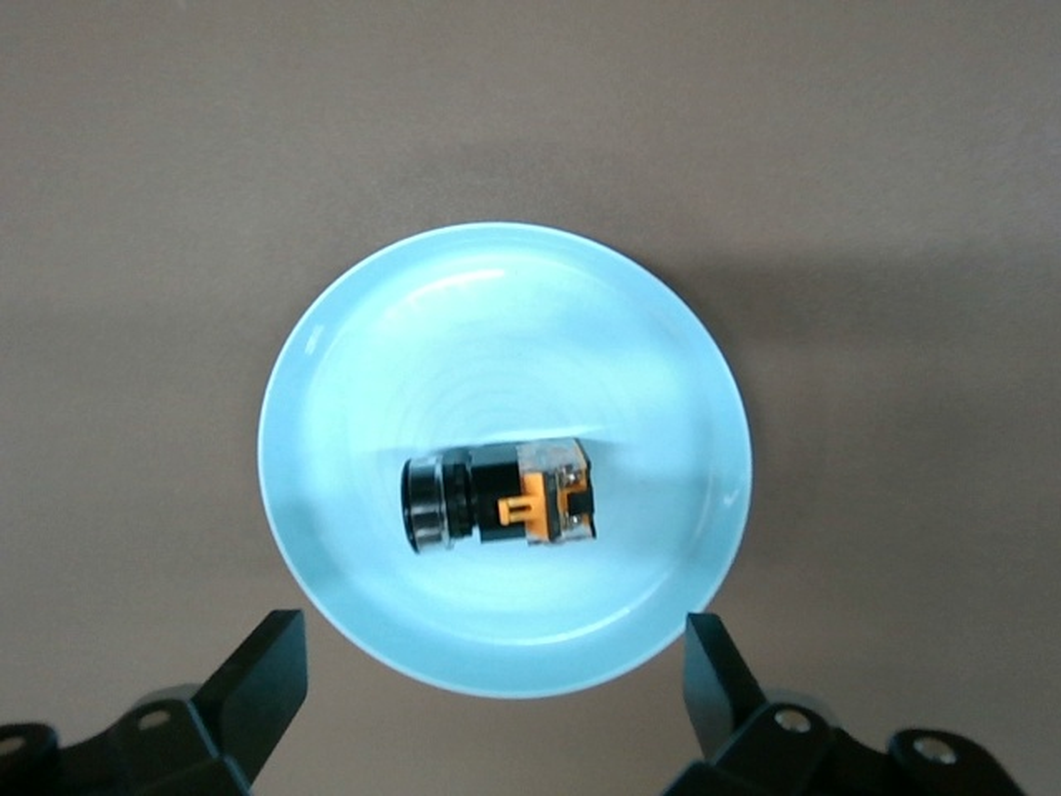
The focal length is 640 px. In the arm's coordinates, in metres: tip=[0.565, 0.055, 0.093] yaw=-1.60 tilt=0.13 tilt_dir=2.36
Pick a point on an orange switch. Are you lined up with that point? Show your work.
Orange switch: pixel (498, 498)
Where the gripper would land: (521, 549)
Error right in the picture ≈ -0.007 m
Error up in the picture ≈ 0.020 m
Picture right, in the arm's axes = (cos(yaw), sin(yaw)) = (cos(-1.60), sin(-1.60)) = (-0.029, -1.000)
Picture up, in the arm's axes = (-sin(yaw), cos(yaw)) = (1.000, -0.029)
Move = error right · picture right + error up · picture up = -0.007 · (-0.029, -1.000) + 0.020 · (1.000, -0.029) = (0.020, 0.006) m
New position = tip + move = (0.565, 0.055) + (0.020, 0.006) = (0.585, 0.061) m
Length of the move = √(0.020² + 0.006²) = 0.021 m
Lined up (within 0.02 m)? 0.021 ≥ 0.02, so no
